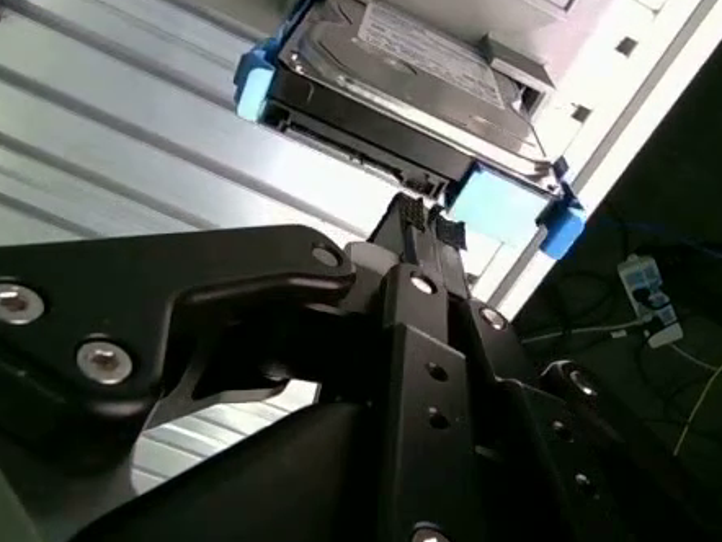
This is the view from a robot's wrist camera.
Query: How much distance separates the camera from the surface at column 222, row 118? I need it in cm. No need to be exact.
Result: 36 cm.
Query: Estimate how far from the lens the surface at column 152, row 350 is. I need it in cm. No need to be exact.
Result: 8 cm.
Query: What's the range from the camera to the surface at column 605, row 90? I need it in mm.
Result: 340 mm.
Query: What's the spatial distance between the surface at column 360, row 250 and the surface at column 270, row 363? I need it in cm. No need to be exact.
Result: 4 cm.
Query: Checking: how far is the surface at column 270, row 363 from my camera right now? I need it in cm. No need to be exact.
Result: 11 cm.
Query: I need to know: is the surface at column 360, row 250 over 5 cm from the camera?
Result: Yes.
